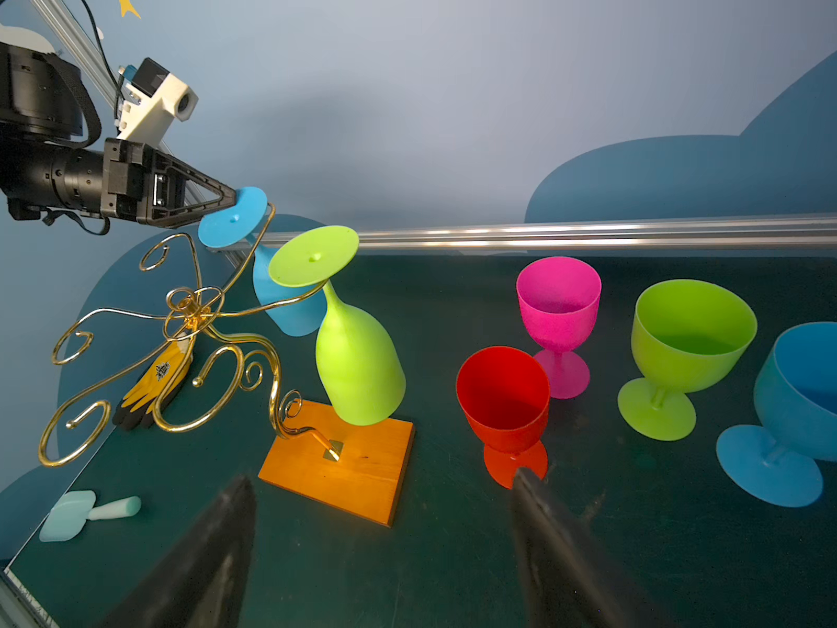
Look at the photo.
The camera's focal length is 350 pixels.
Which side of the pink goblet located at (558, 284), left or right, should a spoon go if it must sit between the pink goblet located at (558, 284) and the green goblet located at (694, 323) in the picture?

Right

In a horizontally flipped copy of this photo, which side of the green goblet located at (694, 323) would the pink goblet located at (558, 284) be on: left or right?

Right

